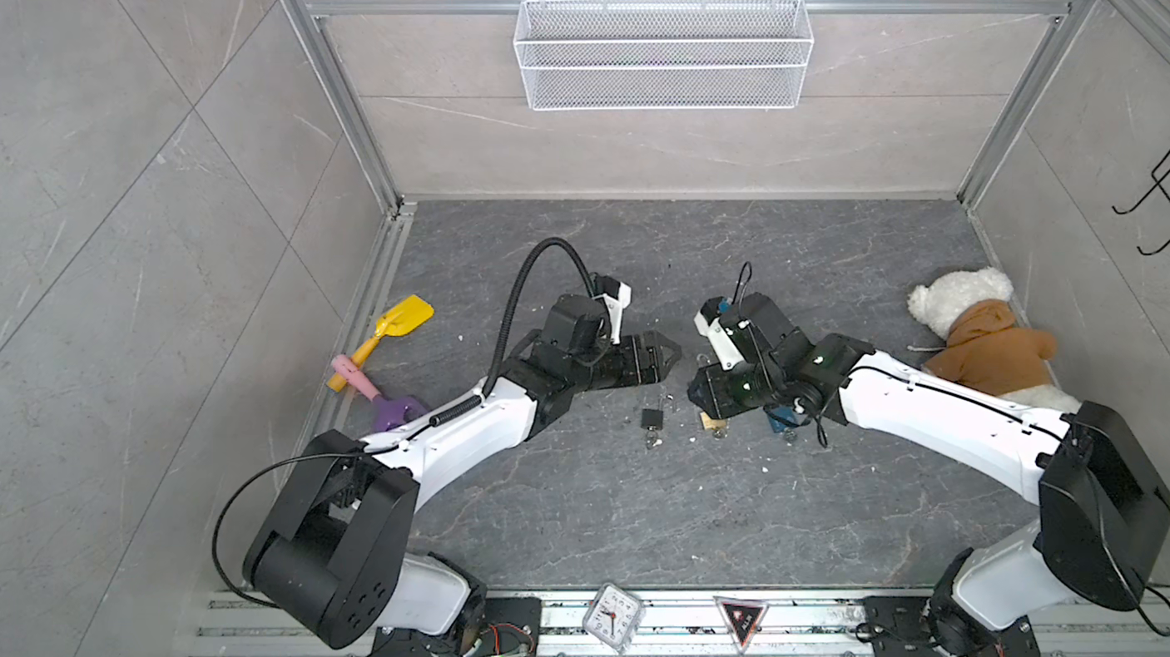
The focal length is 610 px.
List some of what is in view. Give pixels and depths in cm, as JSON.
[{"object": "red triangle warning sign", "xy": [745, 615], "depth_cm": 76.0}, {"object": "small white clock", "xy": [614, 615], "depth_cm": 74.6}, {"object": "yellow toy shovel", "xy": [414, 310], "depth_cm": 105.6}, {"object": "white wire mesh basket", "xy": [567, 63], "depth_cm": 95.6}]
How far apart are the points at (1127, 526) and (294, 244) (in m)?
1.059
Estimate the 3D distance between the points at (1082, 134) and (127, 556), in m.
1.397
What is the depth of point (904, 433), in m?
0.557
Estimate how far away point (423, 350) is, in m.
1.013
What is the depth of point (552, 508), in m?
0.848
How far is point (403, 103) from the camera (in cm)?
110.0
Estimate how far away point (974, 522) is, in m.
0.837
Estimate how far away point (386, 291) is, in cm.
109.6
